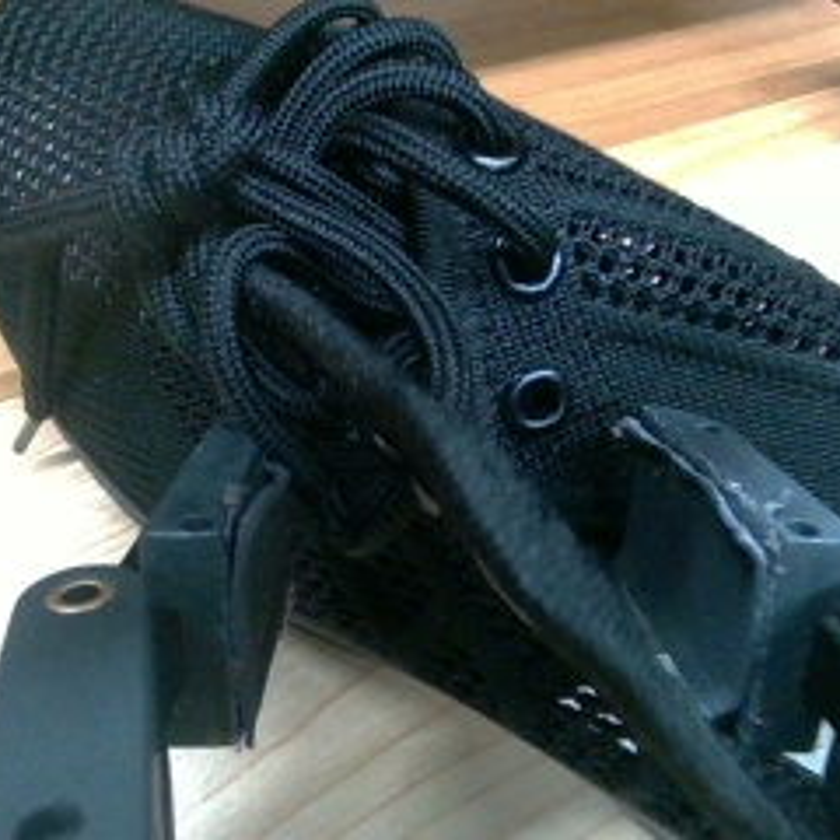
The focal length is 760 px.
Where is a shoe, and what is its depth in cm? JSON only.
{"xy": [292, 243], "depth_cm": 9.2}
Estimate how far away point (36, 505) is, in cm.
17.0
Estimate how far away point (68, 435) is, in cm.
14.7
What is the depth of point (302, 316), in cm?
9.0
